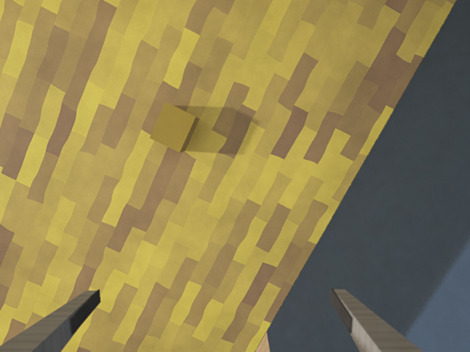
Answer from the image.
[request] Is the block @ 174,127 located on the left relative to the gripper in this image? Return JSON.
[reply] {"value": true}
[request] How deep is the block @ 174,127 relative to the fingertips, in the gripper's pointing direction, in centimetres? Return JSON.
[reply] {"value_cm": 14.9}
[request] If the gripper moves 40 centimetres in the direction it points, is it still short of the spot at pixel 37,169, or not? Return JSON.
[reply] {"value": false}
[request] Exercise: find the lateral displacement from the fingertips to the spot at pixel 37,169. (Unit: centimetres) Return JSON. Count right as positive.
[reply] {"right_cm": -22.1}
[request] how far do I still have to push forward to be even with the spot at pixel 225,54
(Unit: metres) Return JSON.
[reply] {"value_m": 0.177}
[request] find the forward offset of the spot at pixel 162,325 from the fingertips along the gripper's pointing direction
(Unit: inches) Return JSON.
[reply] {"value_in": 7.1}
